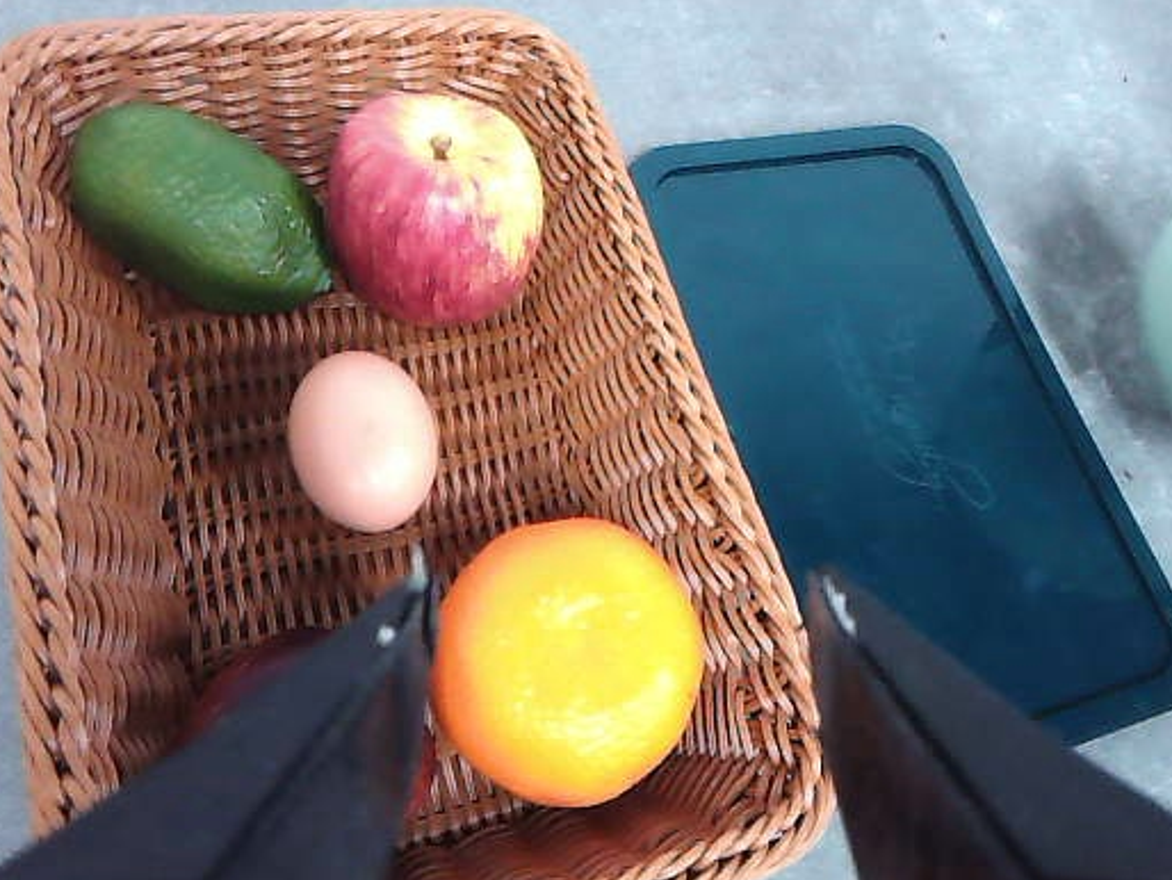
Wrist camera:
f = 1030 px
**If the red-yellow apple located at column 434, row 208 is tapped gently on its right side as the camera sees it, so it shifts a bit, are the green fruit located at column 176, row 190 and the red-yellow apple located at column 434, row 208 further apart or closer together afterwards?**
Closer together.

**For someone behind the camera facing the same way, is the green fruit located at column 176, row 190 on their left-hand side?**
Yes.

